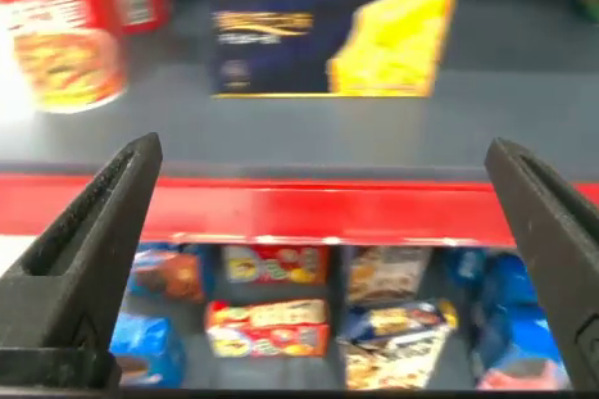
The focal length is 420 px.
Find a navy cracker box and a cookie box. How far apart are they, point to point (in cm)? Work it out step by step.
Navy cracker box: at (330, 7), depth ≈ 26.3 cm
Cookie box: at (275, 329), depth ≈ 52.5 cm
Offset across the image ≈ 30.3 cm
Depth offset = 52.5 − 26.3 = 26.2 cm
Straight-line distance = √(offset across the image² + depth offset²) = √(30.3² + 26.2²) = 40.1 cm
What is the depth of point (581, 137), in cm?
28.1
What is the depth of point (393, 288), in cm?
60.5
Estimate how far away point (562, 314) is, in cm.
8.9
